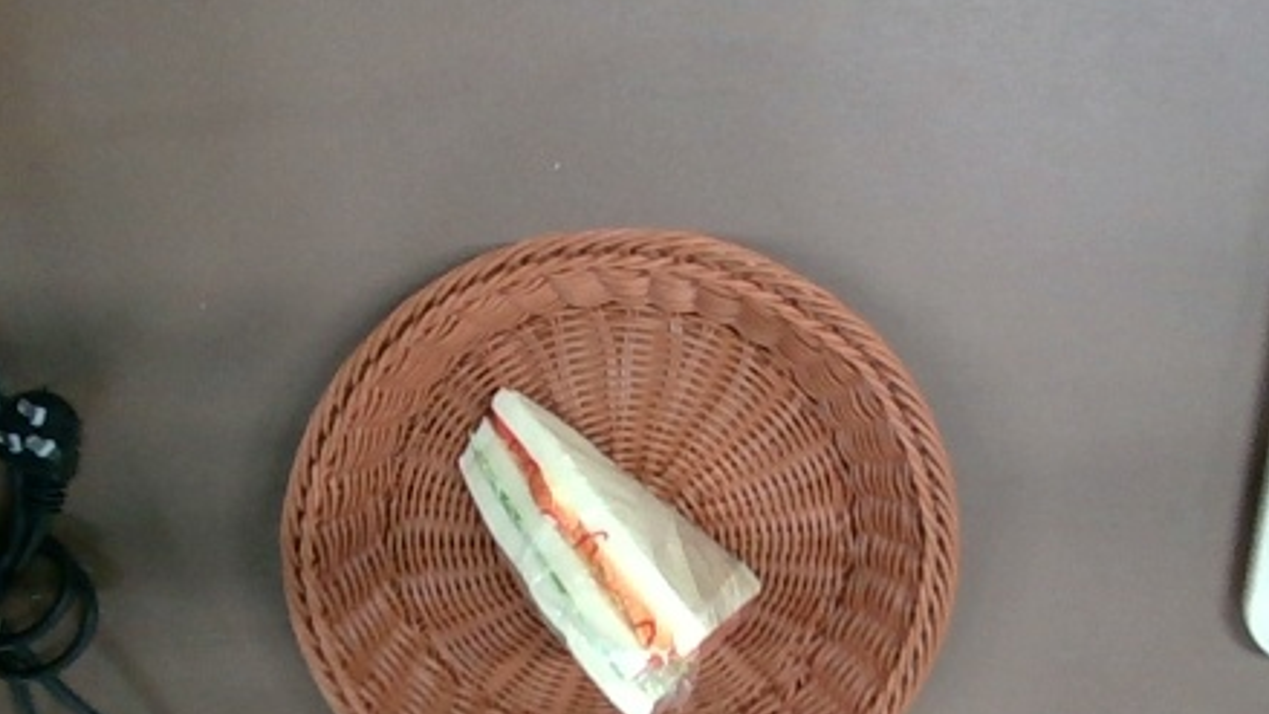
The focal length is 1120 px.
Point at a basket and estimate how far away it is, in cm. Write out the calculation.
Position in the image: (380, 628)
Opposite edges: (281, 540), (961, 540)
Size in pixels = 961 − 281 = 680 px
Physical size ≈ 29.2 cm
Depth = focal length × physical size ÷ size in pixels = 1120 × 29.2 ÷ 680 = 48.1 cm
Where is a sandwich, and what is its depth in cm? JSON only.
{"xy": [599, 553], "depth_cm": 44.2}
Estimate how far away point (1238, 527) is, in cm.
54.9
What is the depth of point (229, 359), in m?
0.51
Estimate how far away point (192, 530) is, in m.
0.53
